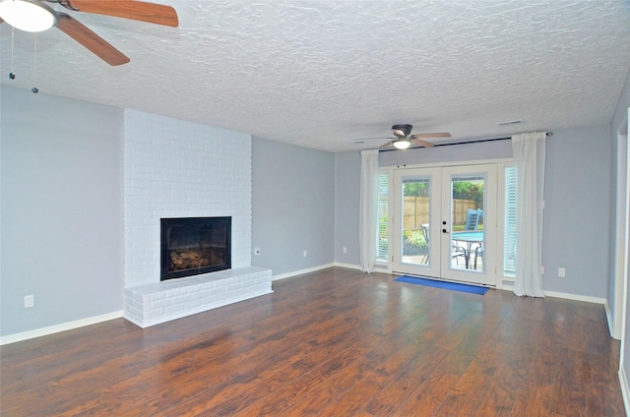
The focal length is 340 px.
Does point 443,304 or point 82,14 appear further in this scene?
point 443,304

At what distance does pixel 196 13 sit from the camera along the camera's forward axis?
1.99m

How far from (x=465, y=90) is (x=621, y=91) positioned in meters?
1.46

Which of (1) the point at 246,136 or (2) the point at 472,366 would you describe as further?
(1) the point at 246,136

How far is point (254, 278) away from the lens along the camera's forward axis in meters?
5.04

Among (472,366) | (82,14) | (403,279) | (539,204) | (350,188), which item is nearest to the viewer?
(82,14)

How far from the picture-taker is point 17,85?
10.7 feet

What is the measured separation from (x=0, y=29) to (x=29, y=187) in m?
1.79

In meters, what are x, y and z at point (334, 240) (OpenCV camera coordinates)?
(0.43, 0.71, 7.51)

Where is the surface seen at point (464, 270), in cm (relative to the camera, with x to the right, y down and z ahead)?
(262, 110, 595)

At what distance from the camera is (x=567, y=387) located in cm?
261

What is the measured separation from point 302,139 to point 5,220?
4.04m

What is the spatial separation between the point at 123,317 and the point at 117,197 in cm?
146

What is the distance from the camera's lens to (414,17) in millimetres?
2006

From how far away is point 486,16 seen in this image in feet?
6.52

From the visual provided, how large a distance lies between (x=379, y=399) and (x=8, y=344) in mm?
3542

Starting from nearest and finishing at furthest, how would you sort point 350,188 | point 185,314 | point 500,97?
1. point 500,97
2. point 185,314
3. point 350,188

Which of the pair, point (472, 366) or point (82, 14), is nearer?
point (82, 14)

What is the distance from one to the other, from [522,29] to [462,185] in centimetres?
407

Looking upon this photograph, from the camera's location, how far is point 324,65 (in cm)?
271

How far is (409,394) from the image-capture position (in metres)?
2.50

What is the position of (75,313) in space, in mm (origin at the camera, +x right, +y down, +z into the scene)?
(-2662, 1164, 3762)

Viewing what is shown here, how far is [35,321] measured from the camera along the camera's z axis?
11.4ft
